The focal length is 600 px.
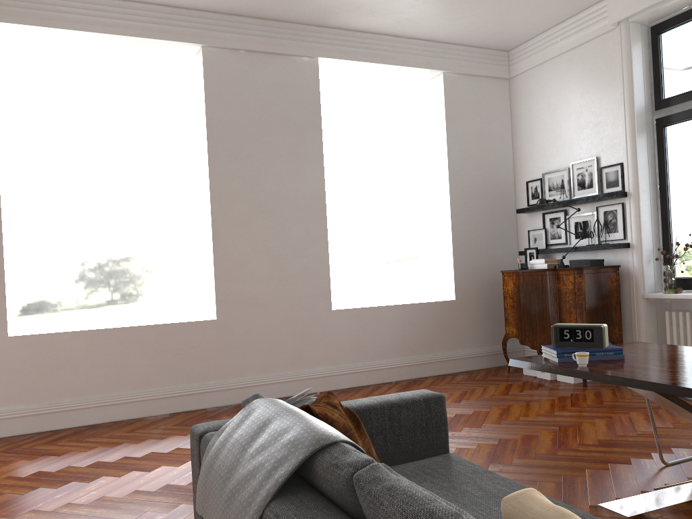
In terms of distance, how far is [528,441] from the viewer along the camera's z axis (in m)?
4.29

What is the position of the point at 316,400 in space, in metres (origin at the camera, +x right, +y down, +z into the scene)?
(-0.13, 0.58, 2.72)

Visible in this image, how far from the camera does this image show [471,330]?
290 inches

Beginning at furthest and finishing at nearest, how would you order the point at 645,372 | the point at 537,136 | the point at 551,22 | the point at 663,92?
the point at 537,136, the point at 551,22, the point at 663,92, the point at 645,372

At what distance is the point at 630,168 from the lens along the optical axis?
6.09 metres

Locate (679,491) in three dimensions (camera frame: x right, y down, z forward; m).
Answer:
(1.56, 1.03, 2.81)

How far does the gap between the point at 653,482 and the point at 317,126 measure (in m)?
4.71

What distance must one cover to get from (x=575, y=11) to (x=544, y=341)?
11.9ft

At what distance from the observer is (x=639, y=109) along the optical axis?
607 cm

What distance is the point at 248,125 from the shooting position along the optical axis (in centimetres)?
626

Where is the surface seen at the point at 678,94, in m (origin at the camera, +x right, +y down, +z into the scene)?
(3.28, -1.76, 5.92)

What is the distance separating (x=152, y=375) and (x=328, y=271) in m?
2.12

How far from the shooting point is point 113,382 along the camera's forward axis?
18.5 ft

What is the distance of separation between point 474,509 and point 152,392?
430 cm

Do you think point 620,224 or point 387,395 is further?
point 620,224

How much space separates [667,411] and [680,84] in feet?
10.5

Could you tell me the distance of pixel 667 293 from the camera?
5.83 metres

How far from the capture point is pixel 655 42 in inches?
240

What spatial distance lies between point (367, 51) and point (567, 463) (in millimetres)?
4930

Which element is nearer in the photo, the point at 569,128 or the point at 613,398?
the point at 613,398

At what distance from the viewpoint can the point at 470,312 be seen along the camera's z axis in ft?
24.2

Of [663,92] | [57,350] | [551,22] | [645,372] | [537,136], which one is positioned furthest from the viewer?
[537,136]

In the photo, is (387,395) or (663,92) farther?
(663,92)
